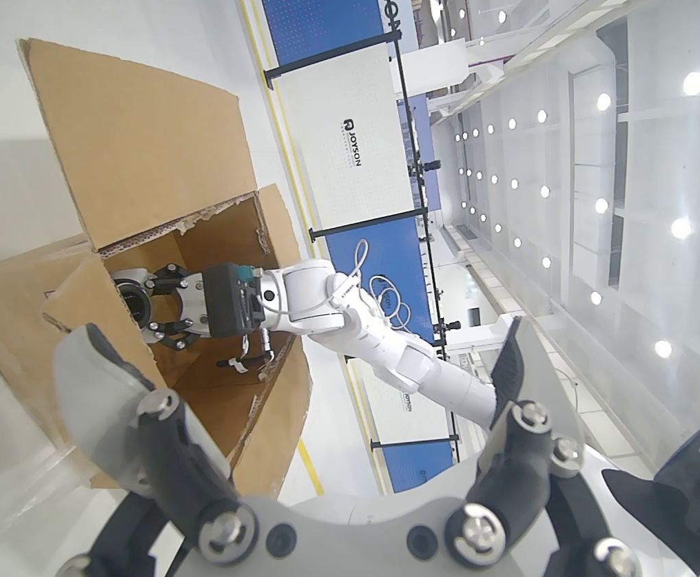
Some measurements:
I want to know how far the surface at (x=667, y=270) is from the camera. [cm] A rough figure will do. about 435 centimetres
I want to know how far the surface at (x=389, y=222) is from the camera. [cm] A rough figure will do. about 319 centimetres
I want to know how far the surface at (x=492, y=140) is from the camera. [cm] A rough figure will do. about 756 centimetres
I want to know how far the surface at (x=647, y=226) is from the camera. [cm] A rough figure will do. about 454 centimetres
